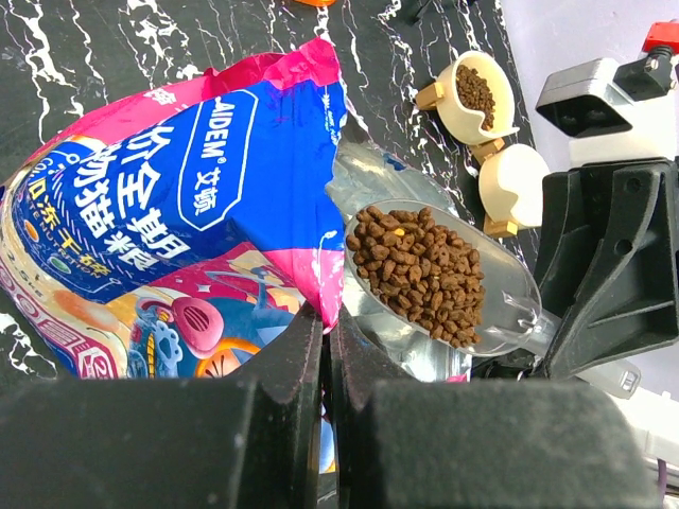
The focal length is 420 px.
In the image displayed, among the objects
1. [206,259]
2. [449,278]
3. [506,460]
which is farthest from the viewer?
[449,278]

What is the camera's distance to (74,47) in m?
0.387

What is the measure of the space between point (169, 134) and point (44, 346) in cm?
28.3

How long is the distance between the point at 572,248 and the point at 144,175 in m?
0.240

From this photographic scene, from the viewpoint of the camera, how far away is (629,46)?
60.9 cm

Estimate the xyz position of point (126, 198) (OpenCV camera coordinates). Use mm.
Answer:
(-82, -24, 166)

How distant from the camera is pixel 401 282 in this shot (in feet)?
0.621

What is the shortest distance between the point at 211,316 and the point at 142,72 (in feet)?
1.115

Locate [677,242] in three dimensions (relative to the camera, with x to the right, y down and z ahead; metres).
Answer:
(0.184, -0.008, 0.218)

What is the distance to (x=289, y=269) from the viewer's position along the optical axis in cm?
12.1

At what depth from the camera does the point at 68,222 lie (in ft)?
0.627

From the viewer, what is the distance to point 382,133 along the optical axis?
56.1 cm

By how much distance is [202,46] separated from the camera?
44.9 cm

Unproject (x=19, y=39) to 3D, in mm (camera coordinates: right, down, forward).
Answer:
(-278, -195, 366)

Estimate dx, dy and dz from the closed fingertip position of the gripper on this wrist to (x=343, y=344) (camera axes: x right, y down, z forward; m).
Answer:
(0.005, 0.002, -0.051)

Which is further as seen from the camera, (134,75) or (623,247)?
(134,75)

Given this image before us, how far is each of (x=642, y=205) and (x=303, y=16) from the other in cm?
45.8

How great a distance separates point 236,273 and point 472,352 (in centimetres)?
13.4

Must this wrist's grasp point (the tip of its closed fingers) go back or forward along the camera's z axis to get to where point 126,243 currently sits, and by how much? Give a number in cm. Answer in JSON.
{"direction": "forward", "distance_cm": 2.4}

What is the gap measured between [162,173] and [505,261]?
17.6cm

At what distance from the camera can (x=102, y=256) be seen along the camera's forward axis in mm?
188

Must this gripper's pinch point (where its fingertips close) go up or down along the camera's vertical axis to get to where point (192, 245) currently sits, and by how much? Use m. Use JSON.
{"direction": "up", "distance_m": 0.023}

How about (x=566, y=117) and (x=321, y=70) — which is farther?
(x=566, y=117)

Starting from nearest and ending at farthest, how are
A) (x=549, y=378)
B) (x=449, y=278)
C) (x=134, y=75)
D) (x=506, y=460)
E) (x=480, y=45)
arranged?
(x=506, y=460)
(x=449, y=278)
(x=549, y=378)
(x=134, y=75)
(x=480, y=45)

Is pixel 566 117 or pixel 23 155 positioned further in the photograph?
pixel 23 155

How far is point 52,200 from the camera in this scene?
7.81 inches

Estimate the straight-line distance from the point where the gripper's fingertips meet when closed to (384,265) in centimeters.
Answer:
4.8
